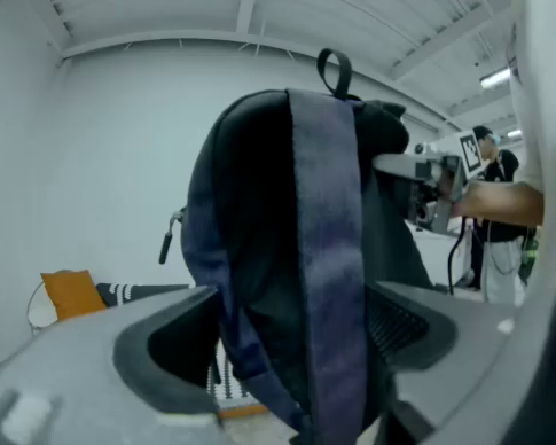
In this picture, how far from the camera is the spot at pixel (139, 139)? around 1.13 m
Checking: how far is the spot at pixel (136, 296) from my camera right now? around 1.07 m
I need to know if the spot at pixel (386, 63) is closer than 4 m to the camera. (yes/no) yes
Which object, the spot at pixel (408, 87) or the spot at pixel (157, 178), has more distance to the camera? the spot at pixel (408, 87)
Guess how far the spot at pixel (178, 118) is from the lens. around 1.22 m
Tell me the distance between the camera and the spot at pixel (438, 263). around 1.91 m
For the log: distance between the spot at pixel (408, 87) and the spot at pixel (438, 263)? around 2.78 m
